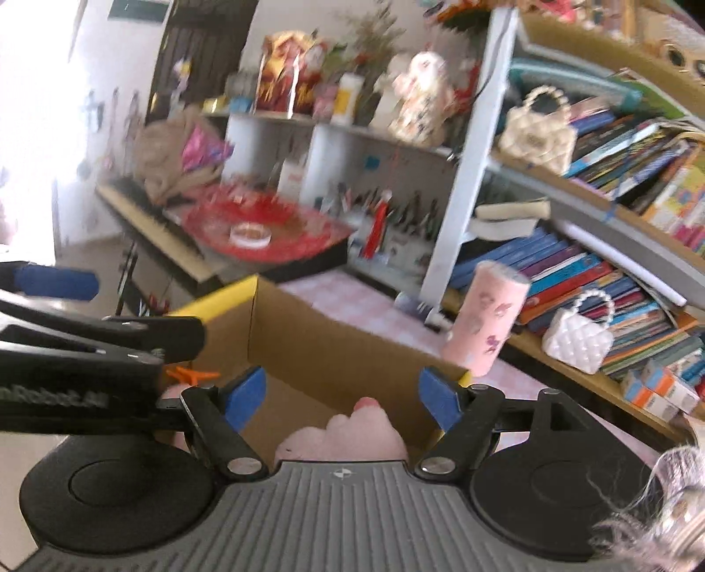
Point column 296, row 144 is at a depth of 110 centimetres.
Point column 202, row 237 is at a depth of 56 centimetres.
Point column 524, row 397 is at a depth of 44 centimetres.
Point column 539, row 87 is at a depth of 40 centimetres.
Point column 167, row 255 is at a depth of 59 centimetres.
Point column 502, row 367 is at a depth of 51 centimetres.
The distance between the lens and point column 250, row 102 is 91 centimetres.
